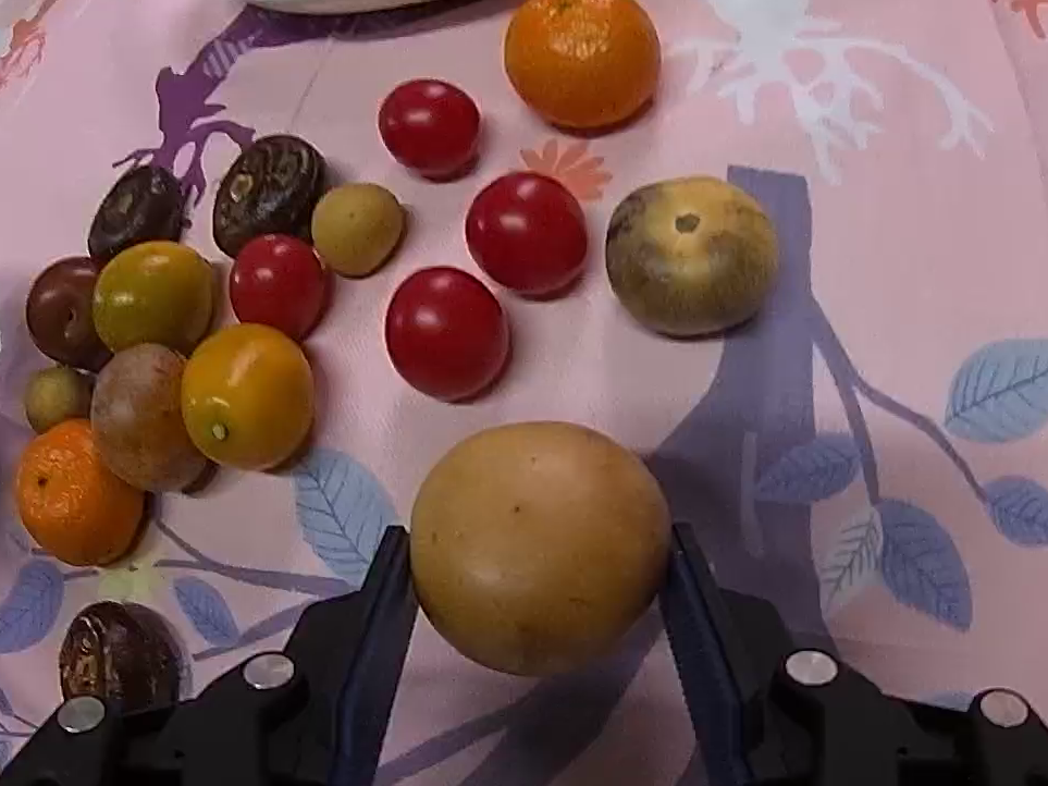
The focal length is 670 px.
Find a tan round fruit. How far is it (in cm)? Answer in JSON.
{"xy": [540, 545], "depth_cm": 9.4}
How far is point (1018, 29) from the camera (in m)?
0.175
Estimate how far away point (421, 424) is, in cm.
17.5
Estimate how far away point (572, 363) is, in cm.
17.2
